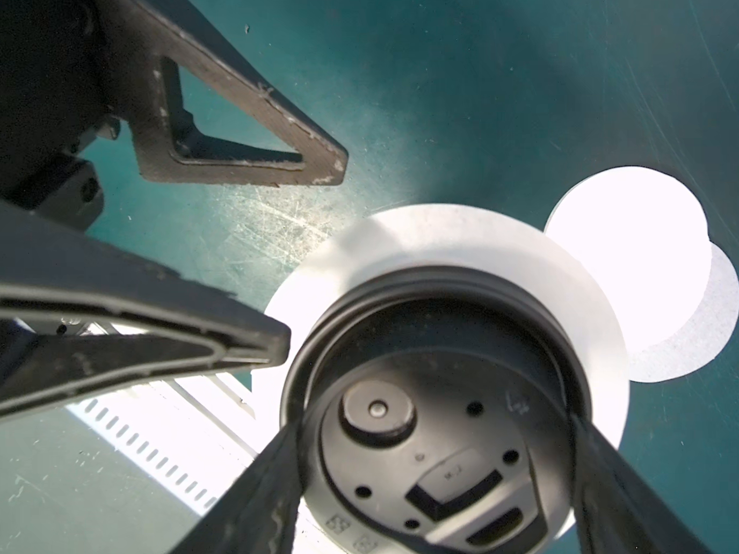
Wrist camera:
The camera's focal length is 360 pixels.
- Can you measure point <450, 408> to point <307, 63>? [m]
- 0.247 m
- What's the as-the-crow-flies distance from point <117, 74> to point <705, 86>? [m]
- 0.336 m
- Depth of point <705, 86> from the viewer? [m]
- 0.214 m
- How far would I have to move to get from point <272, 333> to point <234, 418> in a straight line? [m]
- 0.295 m
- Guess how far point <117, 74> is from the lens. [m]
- 0.121 m
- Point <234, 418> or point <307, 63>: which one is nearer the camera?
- Point <307, 63>
